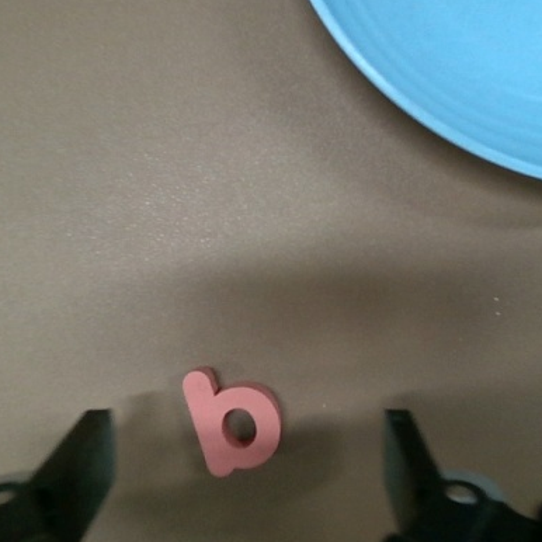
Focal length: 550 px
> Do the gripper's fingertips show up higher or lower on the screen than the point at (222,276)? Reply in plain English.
In the image, the gripper's fingertips appear lower than the point at (222,276).
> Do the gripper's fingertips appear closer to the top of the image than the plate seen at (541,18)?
No.
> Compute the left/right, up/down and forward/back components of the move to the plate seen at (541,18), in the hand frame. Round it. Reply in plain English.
9 cm right, 13 cm up and 2 cm forward, relative to the hand.
